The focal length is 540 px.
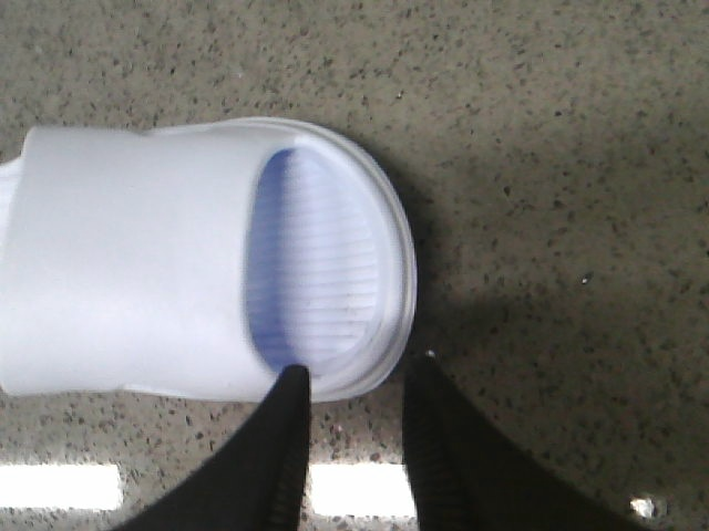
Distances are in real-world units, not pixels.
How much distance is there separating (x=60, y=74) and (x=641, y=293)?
0.262 metres

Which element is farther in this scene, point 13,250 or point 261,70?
point 261,70

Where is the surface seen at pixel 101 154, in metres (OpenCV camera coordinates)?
(-0.083, -0.032, 0.177)

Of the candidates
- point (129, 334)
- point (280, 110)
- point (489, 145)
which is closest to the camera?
point (129, 334)

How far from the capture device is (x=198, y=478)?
74 millimetres

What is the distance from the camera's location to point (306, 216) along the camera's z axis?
0.602 ft

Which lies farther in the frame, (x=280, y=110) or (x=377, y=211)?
(x=280, y=110)

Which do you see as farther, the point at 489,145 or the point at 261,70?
the point at 261,70

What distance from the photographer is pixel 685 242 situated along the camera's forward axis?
0.538ft

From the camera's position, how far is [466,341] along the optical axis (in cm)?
17.9

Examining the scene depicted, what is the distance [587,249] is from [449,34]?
92mm

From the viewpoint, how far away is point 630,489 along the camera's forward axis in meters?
0.157

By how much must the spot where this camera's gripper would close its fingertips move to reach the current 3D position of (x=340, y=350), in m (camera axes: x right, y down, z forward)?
(-0.006, -0.002, 0.049)

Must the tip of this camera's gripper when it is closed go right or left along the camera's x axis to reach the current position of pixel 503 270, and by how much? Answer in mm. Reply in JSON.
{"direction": "right", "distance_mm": 47}

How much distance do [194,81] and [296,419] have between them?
179 millimetres

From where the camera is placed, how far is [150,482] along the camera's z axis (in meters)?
0.206

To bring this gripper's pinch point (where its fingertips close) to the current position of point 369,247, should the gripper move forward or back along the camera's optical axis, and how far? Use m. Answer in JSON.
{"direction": "forward", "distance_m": 0.050}

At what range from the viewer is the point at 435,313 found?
0.184 meters

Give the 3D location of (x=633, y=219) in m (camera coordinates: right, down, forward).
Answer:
(0.085, -0.011, 0.169)

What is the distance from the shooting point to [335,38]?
0.703 feet

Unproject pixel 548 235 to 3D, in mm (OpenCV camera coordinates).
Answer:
(62, -6, 176)

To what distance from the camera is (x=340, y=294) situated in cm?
17.2

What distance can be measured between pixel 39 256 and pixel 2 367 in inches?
1.41

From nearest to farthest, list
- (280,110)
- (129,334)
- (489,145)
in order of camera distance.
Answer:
1. (129,334)
2. (489,145)
3. (280,110)

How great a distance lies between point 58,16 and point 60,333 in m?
0.181

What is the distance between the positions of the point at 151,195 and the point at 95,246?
2.2cm

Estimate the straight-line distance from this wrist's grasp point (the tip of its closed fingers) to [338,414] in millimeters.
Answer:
76
